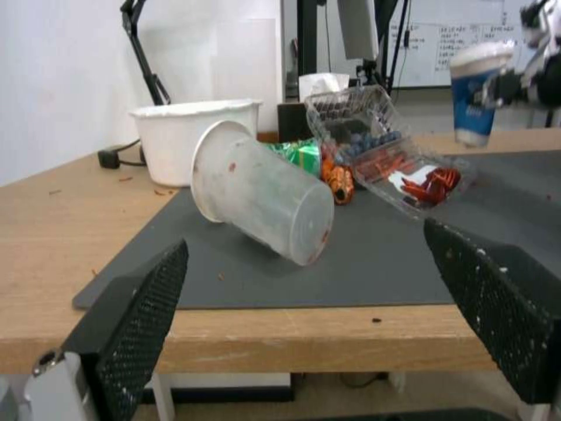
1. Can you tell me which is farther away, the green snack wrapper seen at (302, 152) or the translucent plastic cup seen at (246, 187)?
green snack wrapper
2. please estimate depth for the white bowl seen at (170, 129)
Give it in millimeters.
418
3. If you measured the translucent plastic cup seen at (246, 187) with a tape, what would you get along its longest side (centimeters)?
15.1
